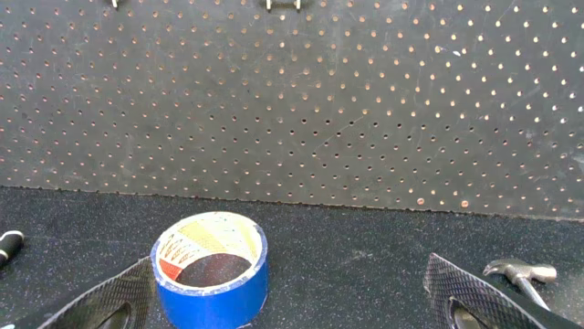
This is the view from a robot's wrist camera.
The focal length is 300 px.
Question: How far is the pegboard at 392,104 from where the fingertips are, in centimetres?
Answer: Approximately 25.5 centimetres

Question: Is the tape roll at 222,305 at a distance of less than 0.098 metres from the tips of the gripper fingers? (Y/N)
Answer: N

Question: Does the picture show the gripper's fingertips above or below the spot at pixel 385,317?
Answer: Above

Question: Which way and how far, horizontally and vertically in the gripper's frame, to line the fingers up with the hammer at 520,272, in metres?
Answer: Right by 0.205 metres, down by 0.136 metres

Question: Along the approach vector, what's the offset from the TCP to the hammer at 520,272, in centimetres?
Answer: Approximately 12.1 centimetres

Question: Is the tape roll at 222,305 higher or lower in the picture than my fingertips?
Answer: Lower

